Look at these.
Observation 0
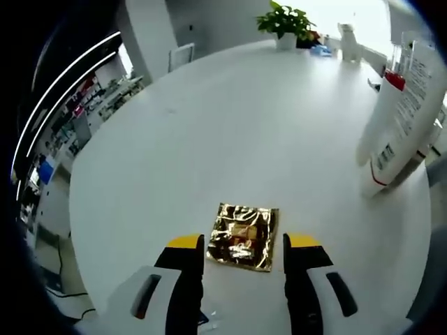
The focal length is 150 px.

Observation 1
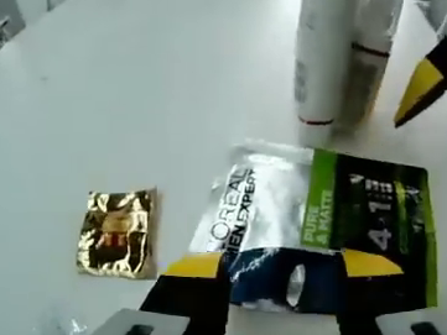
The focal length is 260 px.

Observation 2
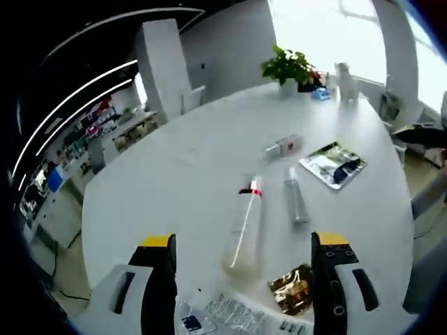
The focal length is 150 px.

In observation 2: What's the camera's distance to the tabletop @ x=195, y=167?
That's 37.6 cm.
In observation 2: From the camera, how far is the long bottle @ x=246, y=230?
The depth is 18.1 cm.
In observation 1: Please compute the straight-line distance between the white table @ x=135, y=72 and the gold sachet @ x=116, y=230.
Straight line: 19.4 cm.
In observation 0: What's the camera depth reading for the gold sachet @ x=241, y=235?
It's roughly 13.3 cm from the lens.
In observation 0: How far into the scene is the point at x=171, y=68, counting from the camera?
It's about 73.9 cm away.
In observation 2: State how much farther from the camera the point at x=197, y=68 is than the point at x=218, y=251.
Depth difference is 233.2 cm.
